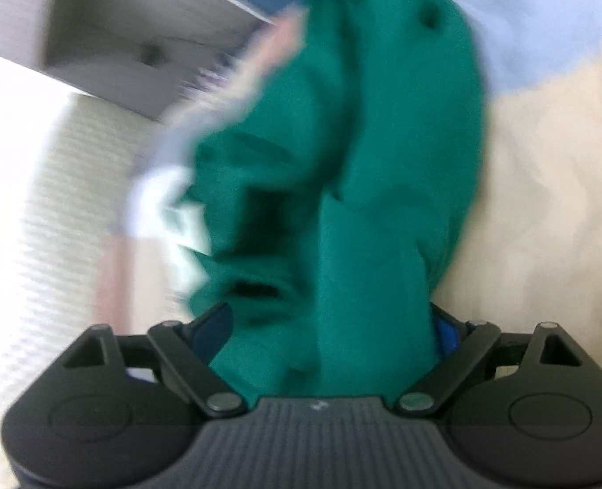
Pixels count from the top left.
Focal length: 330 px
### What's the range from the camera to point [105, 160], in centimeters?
99.7

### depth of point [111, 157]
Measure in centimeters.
101.4

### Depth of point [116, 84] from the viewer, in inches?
46.1

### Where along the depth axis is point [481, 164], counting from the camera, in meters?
0.180

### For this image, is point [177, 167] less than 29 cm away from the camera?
No

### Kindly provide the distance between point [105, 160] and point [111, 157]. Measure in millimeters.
28

